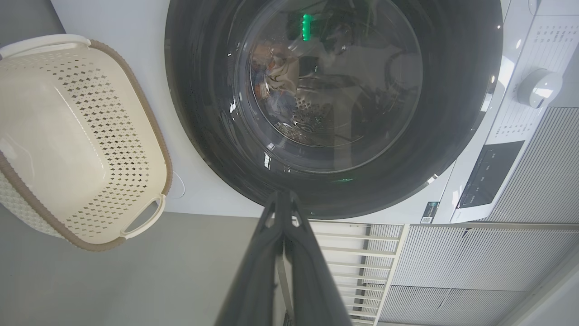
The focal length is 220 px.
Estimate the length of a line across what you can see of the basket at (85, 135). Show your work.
Real size ≈ 30.1 cm
Edges: (85, 39), (85, 249)
Size in pixels = 249 - 39 = 210 px
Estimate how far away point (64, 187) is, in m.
0.385
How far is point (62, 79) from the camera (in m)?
0.343
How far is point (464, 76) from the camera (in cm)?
27.4
